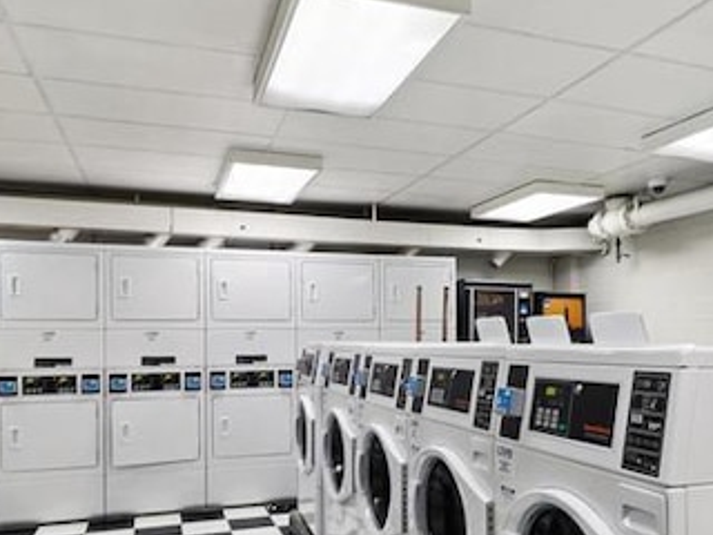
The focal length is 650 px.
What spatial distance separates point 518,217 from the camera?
19.2 feet

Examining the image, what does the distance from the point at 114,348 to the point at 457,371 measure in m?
3.57

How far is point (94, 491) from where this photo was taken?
4.74m

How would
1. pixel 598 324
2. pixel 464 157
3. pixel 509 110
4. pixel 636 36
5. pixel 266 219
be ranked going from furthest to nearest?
pixel 266 219 > pixel 464 157 > pixel 509 110 > pixel 636 36 > pixel 598 324

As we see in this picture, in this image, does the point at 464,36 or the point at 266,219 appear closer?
the point at 464,36

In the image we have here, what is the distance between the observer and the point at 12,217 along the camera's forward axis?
16.3 ft

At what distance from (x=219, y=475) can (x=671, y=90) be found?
4015 mm

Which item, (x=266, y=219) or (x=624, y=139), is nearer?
(x=624, y=139)

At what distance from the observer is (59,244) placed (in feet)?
16.2

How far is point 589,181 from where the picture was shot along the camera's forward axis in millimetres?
4917

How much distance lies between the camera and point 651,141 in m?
3.67

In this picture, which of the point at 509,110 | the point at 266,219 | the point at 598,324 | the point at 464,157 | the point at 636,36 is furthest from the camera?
the point at 266,219

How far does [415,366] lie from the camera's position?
2.44 m

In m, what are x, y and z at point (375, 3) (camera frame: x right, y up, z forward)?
(0.07, 0.84, 2.22)

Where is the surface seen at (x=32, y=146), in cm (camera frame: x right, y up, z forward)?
(-200, 73, 436)

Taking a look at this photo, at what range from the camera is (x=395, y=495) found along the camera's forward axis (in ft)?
7.89

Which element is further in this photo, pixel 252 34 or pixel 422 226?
pixel 422 226

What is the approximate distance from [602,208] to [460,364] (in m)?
4.10

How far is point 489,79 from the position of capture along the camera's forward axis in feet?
10.1

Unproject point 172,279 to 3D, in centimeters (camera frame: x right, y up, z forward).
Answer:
(-139, -12, 516)

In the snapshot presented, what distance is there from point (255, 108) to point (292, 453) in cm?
286

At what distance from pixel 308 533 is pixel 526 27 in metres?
2.99

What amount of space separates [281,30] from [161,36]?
1.96 ft
